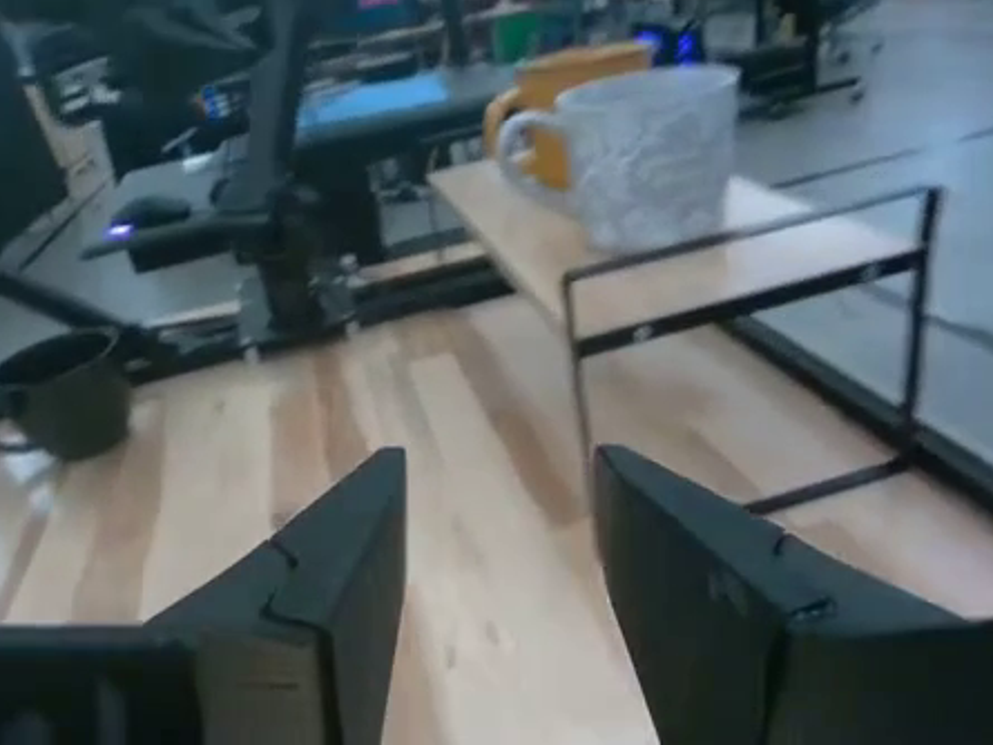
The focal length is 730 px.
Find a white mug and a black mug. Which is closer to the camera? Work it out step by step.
White mug: pixel (643, 123), depth ≈ 39.4 cm
Black mug: pixel (59, 386), depth ≈ 59.7 cm
Compare the depths: 39.4 < 59.7
Closer to the camera: white mug
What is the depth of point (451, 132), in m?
1.097
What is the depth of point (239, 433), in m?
0.629
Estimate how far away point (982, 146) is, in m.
3.459
